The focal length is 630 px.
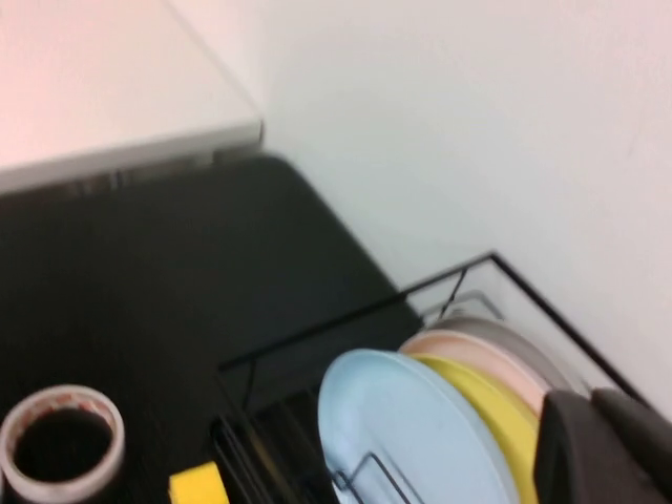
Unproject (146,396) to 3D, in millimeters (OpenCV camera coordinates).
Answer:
(-162, 113, 555)

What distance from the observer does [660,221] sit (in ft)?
1.468

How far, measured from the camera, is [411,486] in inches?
17.69

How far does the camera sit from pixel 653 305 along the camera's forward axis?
0.472 metres

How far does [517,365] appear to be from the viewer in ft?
1.346

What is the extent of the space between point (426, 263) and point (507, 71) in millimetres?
222

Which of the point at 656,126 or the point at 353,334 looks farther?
the point at 353,334

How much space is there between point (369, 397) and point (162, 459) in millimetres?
182

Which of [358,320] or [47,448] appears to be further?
[358,320]

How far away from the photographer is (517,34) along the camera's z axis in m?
0.485

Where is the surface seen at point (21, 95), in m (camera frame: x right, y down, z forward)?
(-0.380, -0.208, 0.783)

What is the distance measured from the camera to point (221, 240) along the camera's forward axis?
2.276 ft

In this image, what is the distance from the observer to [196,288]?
645 mm

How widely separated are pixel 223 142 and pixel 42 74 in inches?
9.47

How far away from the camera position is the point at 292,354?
61.0 cm

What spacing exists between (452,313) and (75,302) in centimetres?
36.8

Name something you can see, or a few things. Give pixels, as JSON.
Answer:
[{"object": "rack", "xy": [316, 331]}]

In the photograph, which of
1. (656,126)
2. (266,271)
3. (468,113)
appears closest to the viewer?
(656,126)
